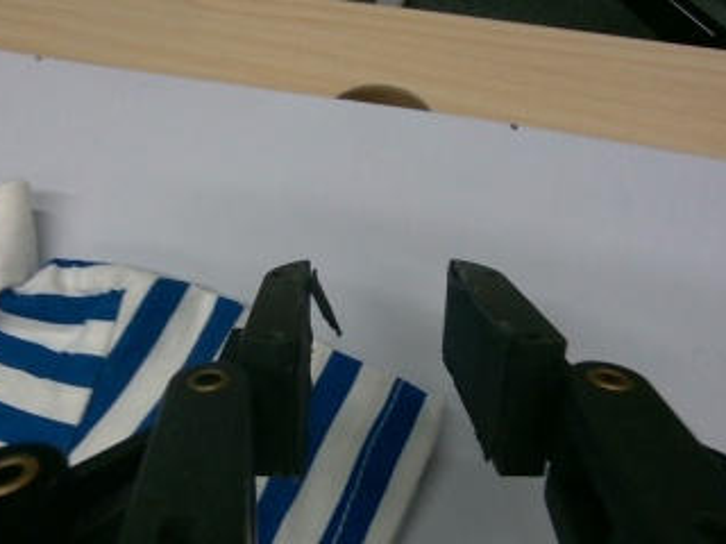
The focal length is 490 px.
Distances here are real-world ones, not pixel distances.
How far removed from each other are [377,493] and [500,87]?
0.183 metres

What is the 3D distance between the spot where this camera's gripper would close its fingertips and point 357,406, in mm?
30

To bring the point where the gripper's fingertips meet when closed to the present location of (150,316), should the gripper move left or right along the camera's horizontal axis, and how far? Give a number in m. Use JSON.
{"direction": "left", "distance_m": 0.062}

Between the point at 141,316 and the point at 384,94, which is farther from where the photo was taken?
the point at 384,94

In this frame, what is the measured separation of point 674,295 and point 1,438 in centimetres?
18.9

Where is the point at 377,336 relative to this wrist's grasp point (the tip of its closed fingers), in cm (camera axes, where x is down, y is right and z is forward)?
(1.0, 0.1, 2.7)

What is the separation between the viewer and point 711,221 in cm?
15.9

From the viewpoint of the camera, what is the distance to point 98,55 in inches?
9.35

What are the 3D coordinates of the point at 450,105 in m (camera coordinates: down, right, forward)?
(-0.073, 0.038, 0.219)

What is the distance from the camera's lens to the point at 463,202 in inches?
6.37

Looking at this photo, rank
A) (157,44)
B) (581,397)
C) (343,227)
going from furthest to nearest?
(157,44) > (343,227) > (581,397)

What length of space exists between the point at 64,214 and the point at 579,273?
167 millimetres

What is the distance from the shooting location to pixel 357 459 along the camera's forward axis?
0.120 m

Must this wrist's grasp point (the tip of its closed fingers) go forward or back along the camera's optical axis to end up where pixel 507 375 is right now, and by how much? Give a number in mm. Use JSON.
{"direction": "back", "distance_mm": 40}

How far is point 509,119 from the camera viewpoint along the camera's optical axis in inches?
8.46

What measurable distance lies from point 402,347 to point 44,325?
103 mm

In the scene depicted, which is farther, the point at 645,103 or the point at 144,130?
the point at 645,103

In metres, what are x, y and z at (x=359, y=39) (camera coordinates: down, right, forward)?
(-0.115, -0.002, 0.242)

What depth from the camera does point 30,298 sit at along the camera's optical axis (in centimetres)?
13.6

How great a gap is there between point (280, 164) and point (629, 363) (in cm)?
12.3

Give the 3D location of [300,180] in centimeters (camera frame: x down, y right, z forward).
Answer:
(-3.1, -2.1, 16.7)

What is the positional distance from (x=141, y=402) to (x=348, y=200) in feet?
0.285

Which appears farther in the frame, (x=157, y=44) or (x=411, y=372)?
(x=157, y=44)

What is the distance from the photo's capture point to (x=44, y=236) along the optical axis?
0.157m

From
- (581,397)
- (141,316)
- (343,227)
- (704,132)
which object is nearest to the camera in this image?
(581,397)

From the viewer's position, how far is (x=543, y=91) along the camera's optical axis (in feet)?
0.731

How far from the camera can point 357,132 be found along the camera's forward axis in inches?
7.00
